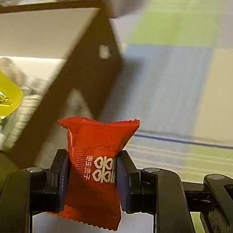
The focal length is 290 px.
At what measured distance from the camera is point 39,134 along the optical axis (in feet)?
0.922

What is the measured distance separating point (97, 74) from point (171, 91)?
0.106 metres

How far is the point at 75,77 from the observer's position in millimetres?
327

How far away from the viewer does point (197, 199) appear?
0.297ft

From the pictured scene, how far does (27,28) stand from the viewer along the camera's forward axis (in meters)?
0.463

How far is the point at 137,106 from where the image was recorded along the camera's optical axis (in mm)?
397

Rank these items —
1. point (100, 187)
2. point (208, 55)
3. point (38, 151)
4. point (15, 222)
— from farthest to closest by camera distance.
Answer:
1. point (208, 55)
2. point (38, 151)
3. point (100, 187)
4. point (15, 222)

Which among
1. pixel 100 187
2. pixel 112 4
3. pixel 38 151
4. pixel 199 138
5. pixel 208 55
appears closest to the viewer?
pixel 100 187

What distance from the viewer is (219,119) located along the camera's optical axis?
13.83 inches

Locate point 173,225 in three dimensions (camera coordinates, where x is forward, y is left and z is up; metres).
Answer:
(0.069, -0.014, -0.027)

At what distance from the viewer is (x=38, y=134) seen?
279 mm

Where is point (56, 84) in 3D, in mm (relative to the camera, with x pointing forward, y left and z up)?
(295, 61, 32)

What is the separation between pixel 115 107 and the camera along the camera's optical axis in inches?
16.00

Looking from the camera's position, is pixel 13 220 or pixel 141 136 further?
pixel 141 136

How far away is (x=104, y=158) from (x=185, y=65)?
0.322 meters

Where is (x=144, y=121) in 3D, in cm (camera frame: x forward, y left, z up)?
(37.9, -3.6, -0.7)

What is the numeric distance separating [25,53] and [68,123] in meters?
0.422

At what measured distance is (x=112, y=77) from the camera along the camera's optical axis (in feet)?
1.380

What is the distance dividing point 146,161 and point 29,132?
0.474 feet

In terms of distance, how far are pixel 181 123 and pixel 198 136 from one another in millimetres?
28

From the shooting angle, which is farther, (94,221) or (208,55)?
(208,55)

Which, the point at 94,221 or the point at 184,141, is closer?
the point at 94,221

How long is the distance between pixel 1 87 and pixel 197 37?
0.351 m
